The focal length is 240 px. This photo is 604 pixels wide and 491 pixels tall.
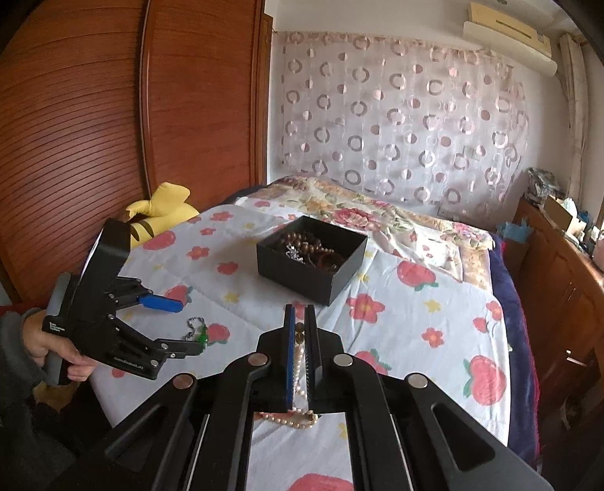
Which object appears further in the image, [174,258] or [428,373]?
[174,258]

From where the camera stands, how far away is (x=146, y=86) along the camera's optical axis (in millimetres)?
593

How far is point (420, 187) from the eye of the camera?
73.33 inches

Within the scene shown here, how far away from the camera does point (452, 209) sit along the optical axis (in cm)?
178.7

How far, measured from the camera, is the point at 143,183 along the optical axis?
79.9 centimetres

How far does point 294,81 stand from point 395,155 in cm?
115.4

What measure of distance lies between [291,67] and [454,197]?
189.0cm

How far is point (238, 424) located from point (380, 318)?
292 millimetres

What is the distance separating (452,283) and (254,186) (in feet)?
4.215

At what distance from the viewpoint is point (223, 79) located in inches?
36.64

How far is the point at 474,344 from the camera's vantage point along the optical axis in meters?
0.254

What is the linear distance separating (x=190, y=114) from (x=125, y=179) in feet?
1.319

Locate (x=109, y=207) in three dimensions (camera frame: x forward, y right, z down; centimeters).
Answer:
(67.9, -72.5, -14.9)

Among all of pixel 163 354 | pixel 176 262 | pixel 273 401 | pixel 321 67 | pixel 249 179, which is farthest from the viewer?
pixel 321 67

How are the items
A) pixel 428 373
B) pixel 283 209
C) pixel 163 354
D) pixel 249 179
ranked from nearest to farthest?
pixel 163 354 → pixel 428 373 → pixel 283 209 → pixel 249 179

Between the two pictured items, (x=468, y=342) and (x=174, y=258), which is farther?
(x=174, y=258)

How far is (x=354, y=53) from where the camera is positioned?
1.524 meters

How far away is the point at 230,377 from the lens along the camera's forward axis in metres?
0.063

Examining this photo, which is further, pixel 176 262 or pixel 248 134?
pixel 248 134

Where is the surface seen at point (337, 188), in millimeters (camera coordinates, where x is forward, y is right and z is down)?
(1478, 226, -364)

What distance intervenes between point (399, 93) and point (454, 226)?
1.207 metres

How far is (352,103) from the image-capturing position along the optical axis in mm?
1774

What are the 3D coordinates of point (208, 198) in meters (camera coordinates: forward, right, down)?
(1.142, -0.477, -0.244)
